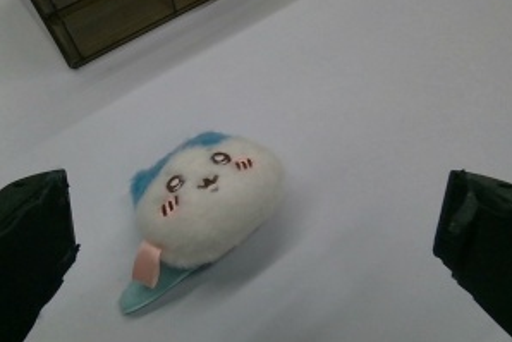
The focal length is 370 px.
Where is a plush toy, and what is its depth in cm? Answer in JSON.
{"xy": [205, 195], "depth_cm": 14.2}
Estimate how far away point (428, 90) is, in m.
0.203
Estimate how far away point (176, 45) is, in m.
0.245
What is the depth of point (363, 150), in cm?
18.6
